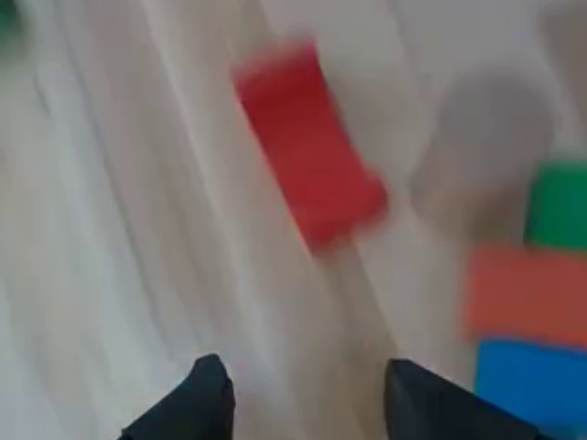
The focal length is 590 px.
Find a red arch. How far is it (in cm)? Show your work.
Pixel: (307, 143)
Edge pixels: (264, 54), (353, 233)
Size in pixels = √((353 − 264)² + (233 − 54)²) = 200 px
Actual size ≈ 6.7 cm
Distance from the camera = focal length × actual size ÷ size in pixels = 590 × 6.7 ÷ 200 = 19.8 cm
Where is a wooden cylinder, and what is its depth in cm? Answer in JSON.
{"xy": [479, 138], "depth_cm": 15.0}
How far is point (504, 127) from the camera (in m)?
0.149
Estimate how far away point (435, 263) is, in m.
0.206
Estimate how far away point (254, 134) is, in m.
0.204
